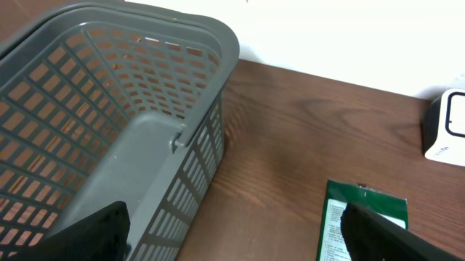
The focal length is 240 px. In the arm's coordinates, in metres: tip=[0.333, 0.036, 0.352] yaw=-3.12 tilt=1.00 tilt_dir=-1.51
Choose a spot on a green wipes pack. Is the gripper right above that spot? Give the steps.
Green wipes pack: at (386, 205)
Going straight down, the gripper lands at: (244, 258)
Gap right in the picture: about 0.260 m
Gap up in the picture: about 0.085 m
Picture right, in the arm's axes = (cos(yaw), sin(yaw)) = (cos(-3.12), sin(-3.12)) = (-1.000, -0.022)
Picture up, in the arm's axes = (-sin(yaw), cos(yaw)) = (0.022, -1.000)
Move = gap right * picture right + gap up * picture up = 0.260 * (-1.000, -0.022) + 0.085 * (0.022, -1.000) = (-0.258, -0.091) m
Target = tip + move = (0.333, 0.036) + (-0.258, -0.091) = (0.075, -0.055) m
Length of the move = sqrt((-0.258)^2 + (-0.091)^2) = 0.274 m
Lined up (within 0.02 m)? 0.274 >= 0.02, so no
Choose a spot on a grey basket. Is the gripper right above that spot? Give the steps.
Grey basket: at (117, 67)
Going straight down, the gripper lands at: (244, 258)
Gap right in the picture: about -0.228 m
Gap up in the picture: about 0.305 m
Picture right, in the arm's axes = (cos(yaw), sin(yaw)) = (cos(-3.12), sin(-3.12)) = (-1.000, -0.022)
Picture up, in the arm's axes = (-sin(yaw), cos(yaw)) = (0.022, -1.000)
Move = gap right * picture right + gap up * picture up = -0.228 * (-1.000, -0.022) + 0.305 * (0.022, -1.000) = (0.235, -0.300) m
Target = tip + move = (0.333, 0.036) + (0.235, -0.300) = (0.568, -0.264) m
Length of the move = sqrt(0.235^2 + (-0.300)^2) = 0.381 m
Lined up (within 0.02 m)? 0.381 >= 0.02, so no
